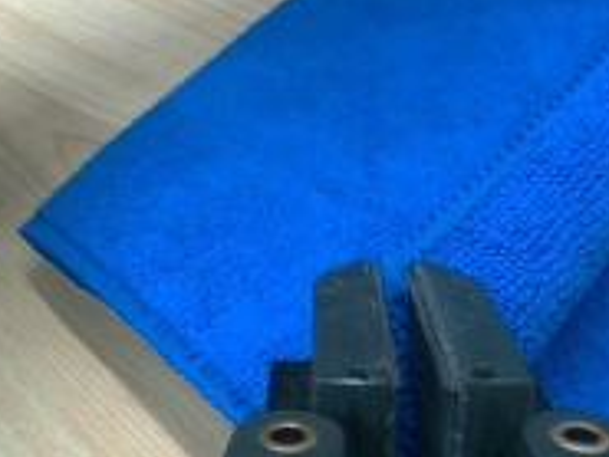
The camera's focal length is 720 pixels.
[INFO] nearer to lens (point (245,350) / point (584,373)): point (584,373)
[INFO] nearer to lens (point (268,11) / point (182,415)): point (182,415)
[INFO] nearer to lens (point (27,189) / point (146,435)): point (146,435)
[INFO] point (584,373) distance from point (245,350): 2.5 inches
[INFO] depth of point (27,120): 8.9 inches
